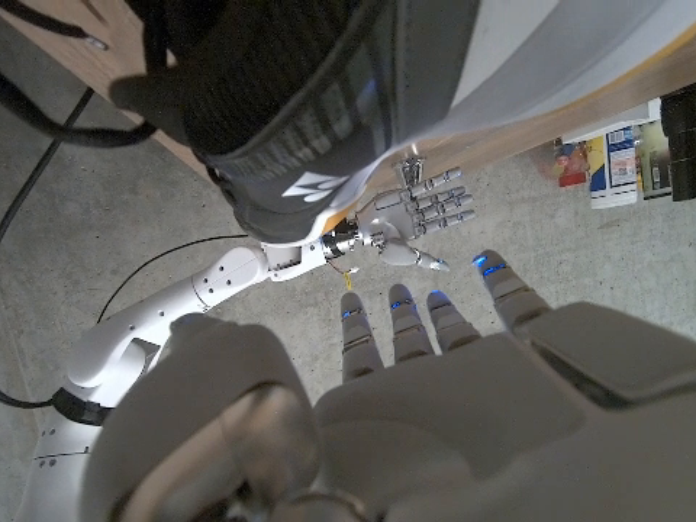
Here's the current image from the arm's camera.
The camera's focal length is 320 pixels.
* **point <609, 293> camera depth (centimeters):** 115
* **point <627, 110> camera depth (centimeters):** 62
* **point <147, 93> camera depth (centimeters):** 8
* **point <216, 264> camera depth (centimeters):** 52
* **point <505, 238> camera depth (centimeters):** 108
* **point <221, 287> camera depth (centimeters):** 53
